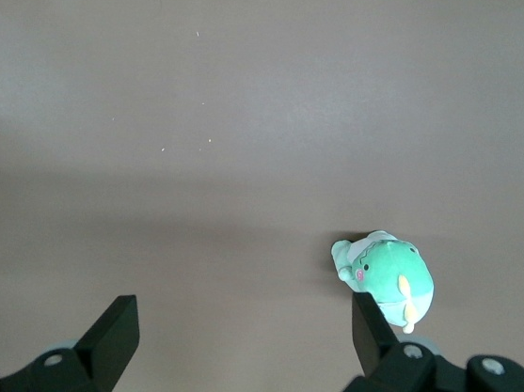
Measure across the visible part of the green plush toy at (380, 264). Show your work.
True size ≈ 15.0 cm
Endpoints: (354, 241), (428, 308)
Apparent size = √((428 - 354)² + (308 - 241)²) = 100 px
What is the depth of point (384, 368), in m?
0.102
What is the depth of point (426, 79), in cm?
62.2
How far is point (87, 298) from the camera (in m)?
0.642
